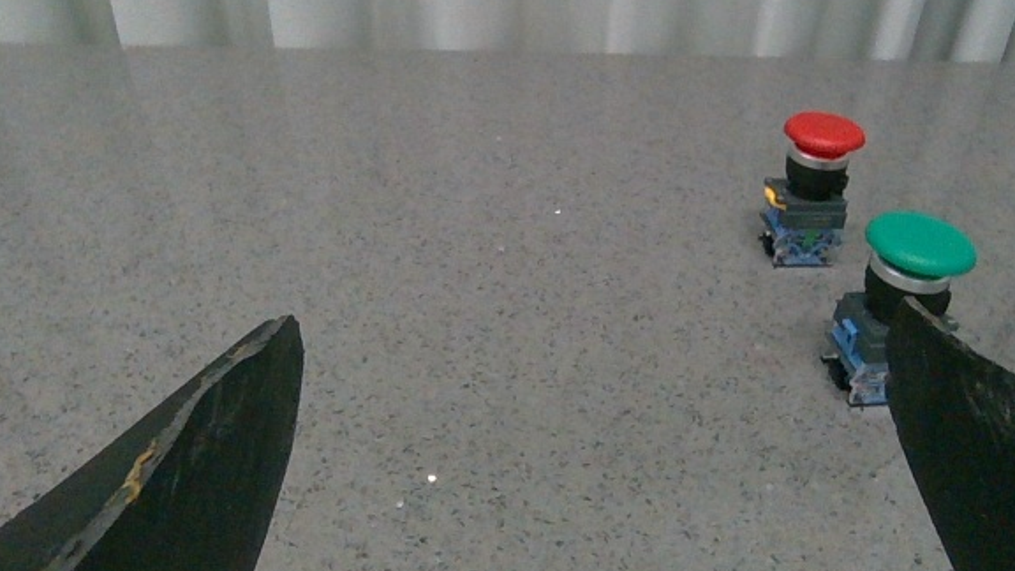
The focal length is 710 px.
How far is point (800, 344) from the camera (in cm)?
32.0
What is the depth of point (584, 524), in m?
0.241
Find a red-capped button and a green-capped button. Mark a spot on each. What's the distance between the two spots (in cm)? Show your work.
Red-capped button: at (822, 134), depth ~ 33.8 cm
Green-capped button: at (924, 245), depth ~ 26.1 cm
Difference across the image ~ 4.7 cm
Depth difference = 33.8 - 26.1 = 7.7 cm
Total distance = sqrt(difference across the image**2 + depth difference**2) = sqrt(4.7**2 + 7.7**2) = 9.0 cm
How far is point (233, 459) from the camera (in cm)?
7.9
